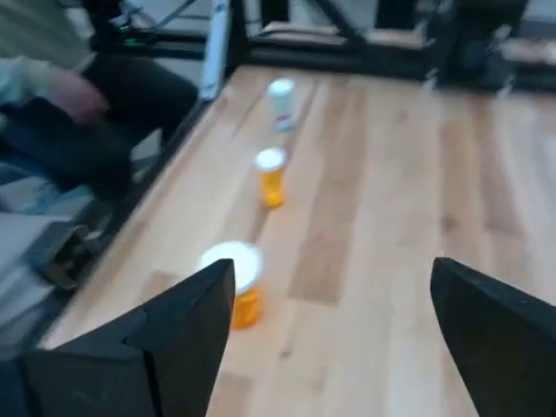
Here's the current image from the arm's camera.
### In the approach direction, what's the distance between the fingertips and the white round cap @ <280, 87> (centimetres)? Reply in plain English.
Looks like 38.8 centimetres.

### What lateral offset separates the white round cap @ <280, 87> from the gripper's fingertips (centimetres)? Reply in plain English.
For the white round cap @ <280, 87>: 3.6 centimetres left.

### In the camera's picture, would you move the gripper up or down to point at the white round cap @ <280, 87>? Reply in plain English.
Up.

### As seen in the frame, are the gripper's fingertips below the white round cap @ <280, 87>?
Yes.

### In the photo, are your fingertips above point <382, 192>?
No.

